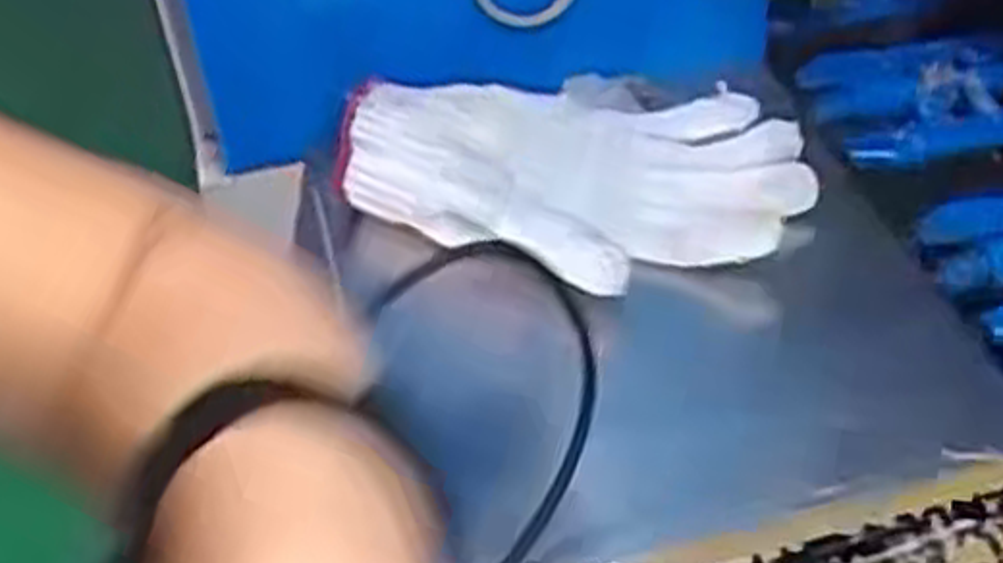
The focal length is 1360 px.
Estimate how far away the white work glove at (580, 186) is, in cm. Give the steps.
Edge pixels: (338, 155), (817, 202)
Real size ≈ 20.9 cm
Size in pixels = √((817 - 338)² + (202 - 155)²) = 481 px
Distance from the camera = focal length × real size / size in pixels = 1360 × 20.9 / 481 = 59.1 cm
